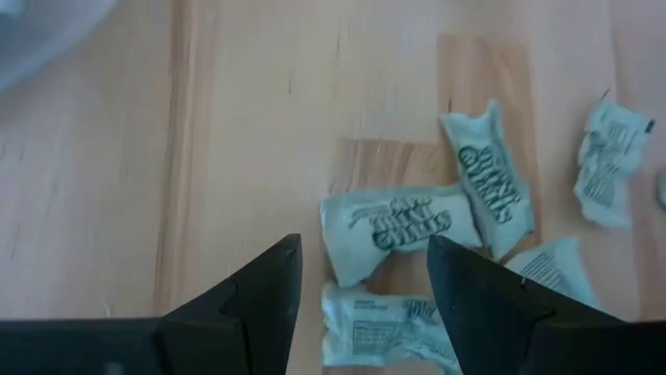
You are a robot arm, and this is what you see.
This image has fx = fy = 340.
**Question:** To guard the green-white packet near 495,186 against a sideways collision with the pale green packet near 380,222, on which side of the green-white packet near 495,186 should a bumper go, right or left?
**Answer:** left

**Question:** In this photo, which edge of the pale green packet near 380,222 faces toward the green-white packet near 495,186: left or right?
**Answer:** right

